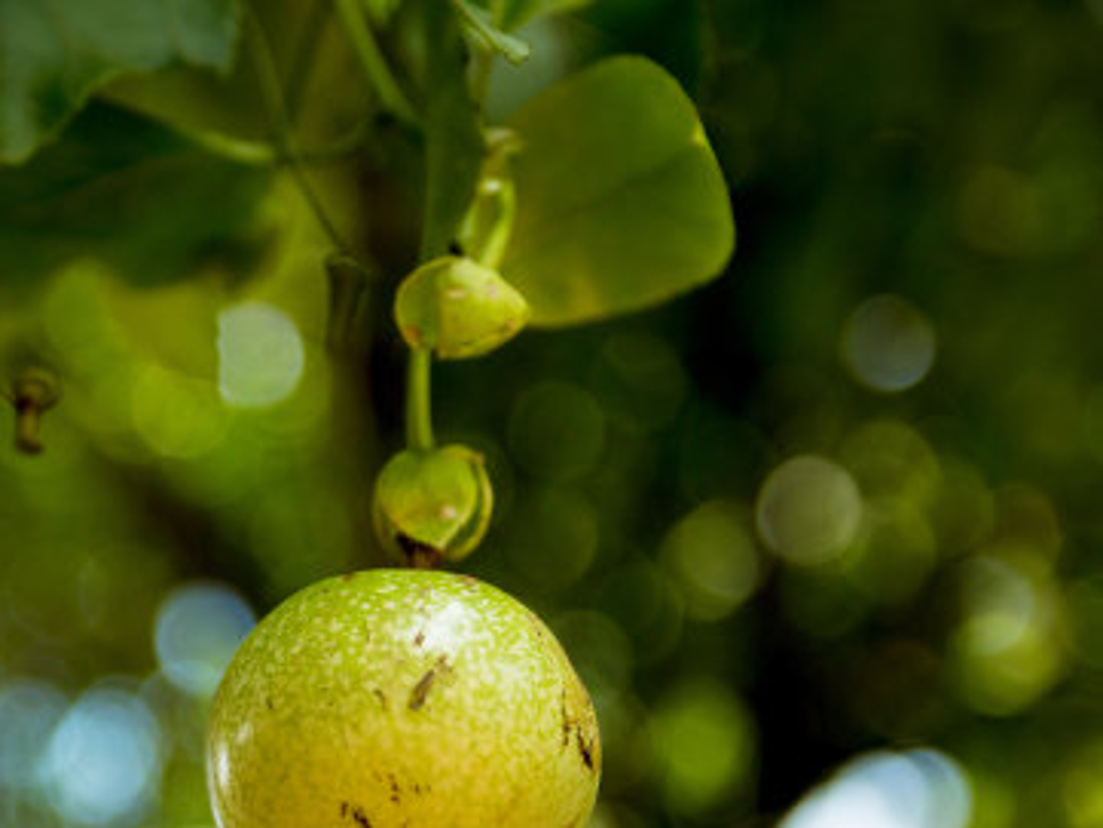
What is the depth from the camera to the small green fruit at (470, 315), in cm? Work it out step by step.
Opposite edges: (393, 310), (531, 310)
Physical span across the line of sight: about 2.3 cm
Span in pixels = 531 - 393 = 138 px
Focal length: about 6130 px
Depth = focal length * physical span / span in pixels = 6130 * 2.3 / 138 = 102.2 cm
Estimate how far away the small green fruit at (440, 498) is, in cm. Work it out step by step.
Opposite edges: (370, 505), (494, 505)
Physical span across the line of sight: about 2.1 cm
Span in pixels = 494 - 370 = 124 px
Depth = focal length * physical span / span in pixels = 6130 * 2.1 / 124 = 103.8 cm
